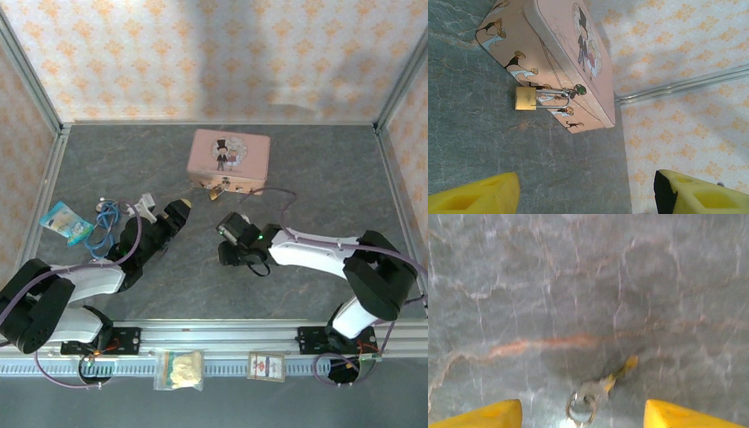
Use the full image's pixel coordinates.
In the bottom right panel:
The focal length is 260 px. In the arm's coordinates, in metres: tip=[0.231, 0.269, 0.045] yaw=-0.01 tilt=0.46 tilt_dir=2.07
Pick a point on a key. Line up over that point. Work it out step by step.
Key: pixel (601, 387)
Where the gripper would land: (598, 385)
Offset right in the picture ~ 0.001 m
Offset up in the picture ~ -0.001 m
Picture right, in the arm's axes = (cos(yaw), sin(yaw)) = (cos(-0.01), sin(-0.01)) = (1.000, -0.010)
Picture up, in the arm's axes = (-sin(yaw), cos(yaw)) = (0.010, 1.000)
Move = offset right * picture right + offset up * picture up = 0.001 * (1.000, -0.010) + (-0.001) * (0.010, 1.000) = (0.001, -0.001) m
Target = tip + move = (0.231, 0.269) + (0.001, -0.001) = (0.232, 0.268) m
Distance to move = sqrt(0.001**2 + (-0.001)**2) = 0.001 m
Lined up to begin with (within 0.02 m)? 0.001 < 0.02, so yes
